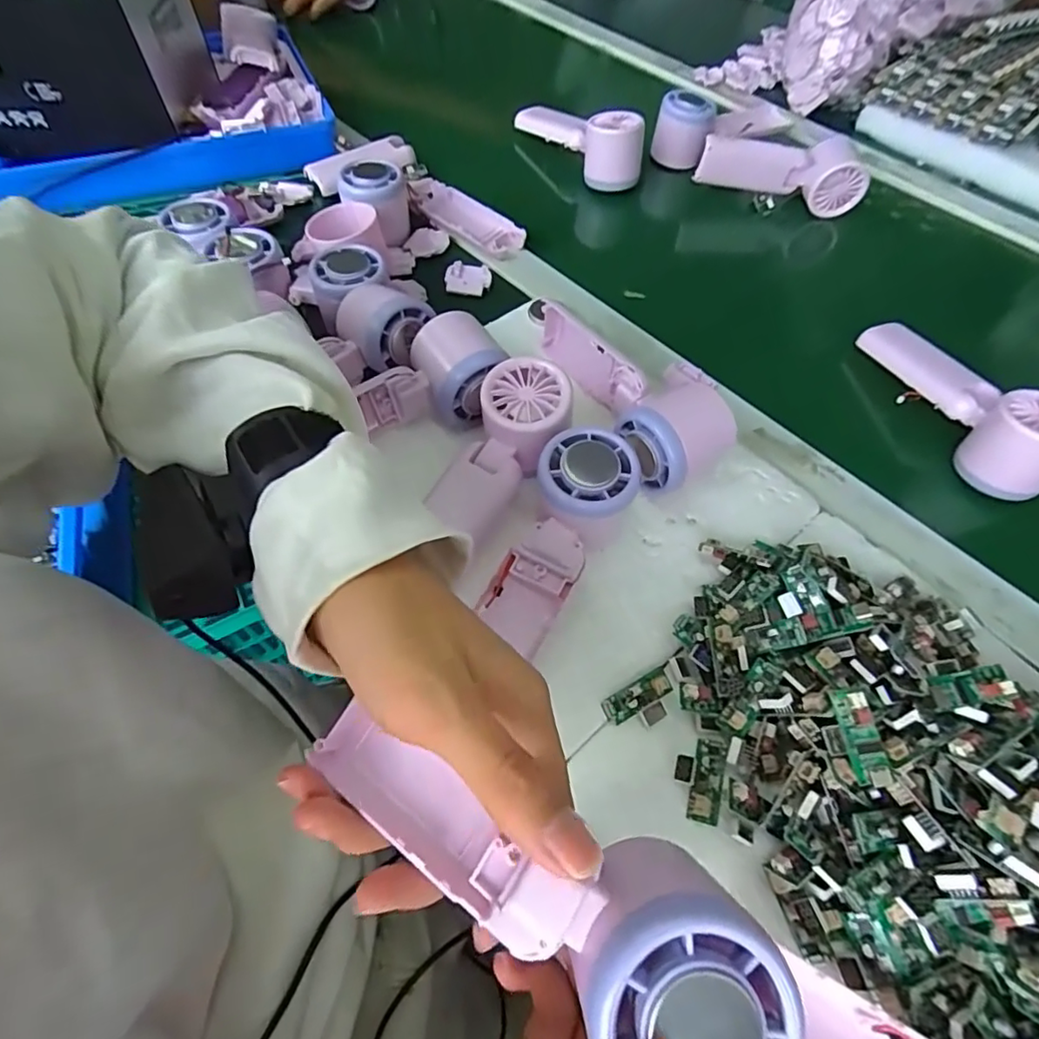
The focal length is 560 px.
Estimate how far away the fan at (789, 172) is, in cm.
55.6
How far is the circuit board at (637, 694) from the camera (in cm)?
29.5
